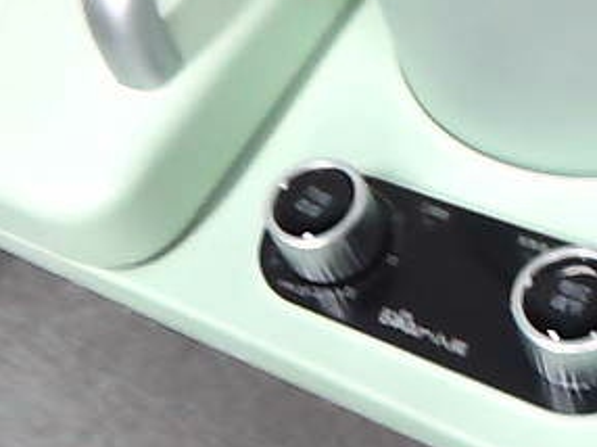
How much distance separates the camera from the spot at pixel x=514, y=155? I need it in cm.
Roughly 29 centimetres.
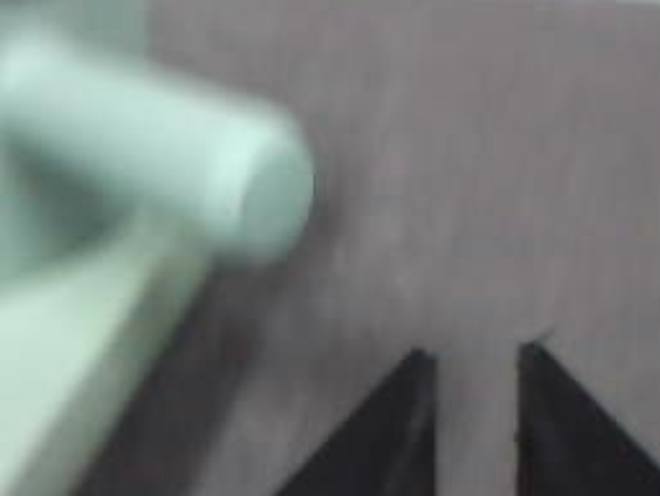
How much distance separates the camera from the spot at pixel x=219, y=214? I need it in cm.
Roughly 26 centimetres.
